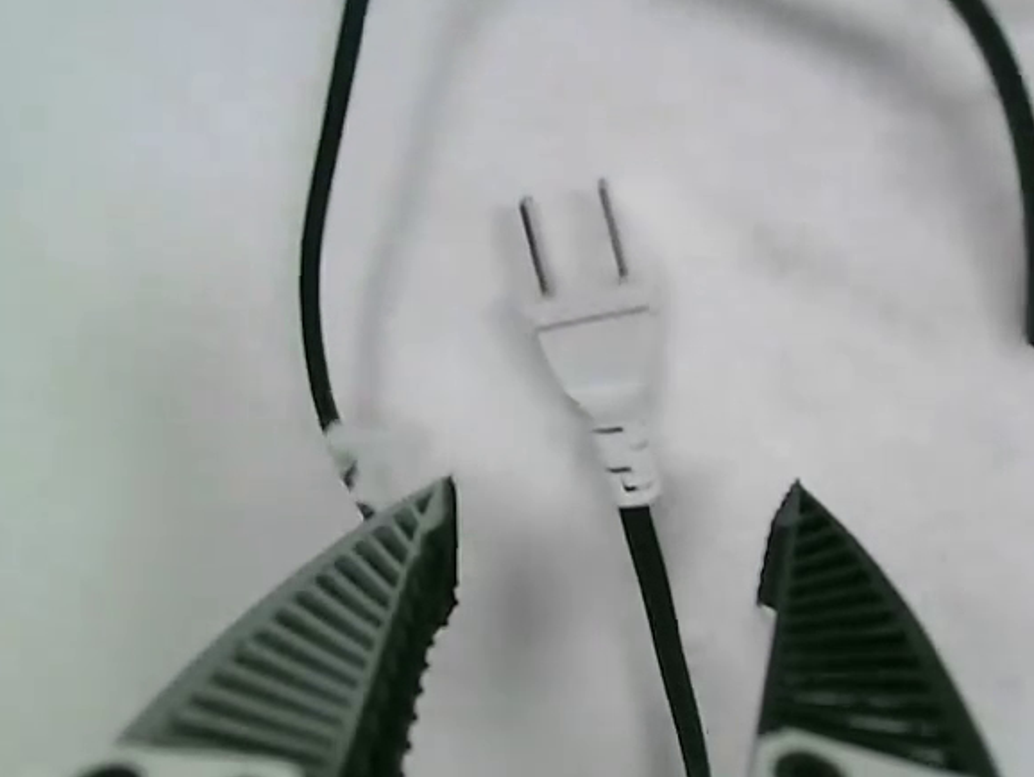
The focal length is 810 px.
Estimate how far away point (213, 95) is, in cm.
13.9
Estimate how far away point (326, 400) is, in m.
0.152
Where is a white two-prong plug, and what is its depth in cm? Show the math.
Location: (596, 333)
Endpoints: (551, 367), (657, 321)
Span in pixels = sqrt((657 - 551)^2 + (367 - 321)^2) = 116 px
Actual span: about 1.9 cm
Depth = focal length * actual span / span in pixels = 810 * 1.9 / 116 = 13.3 cm
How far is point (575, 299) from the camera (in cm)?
13.6
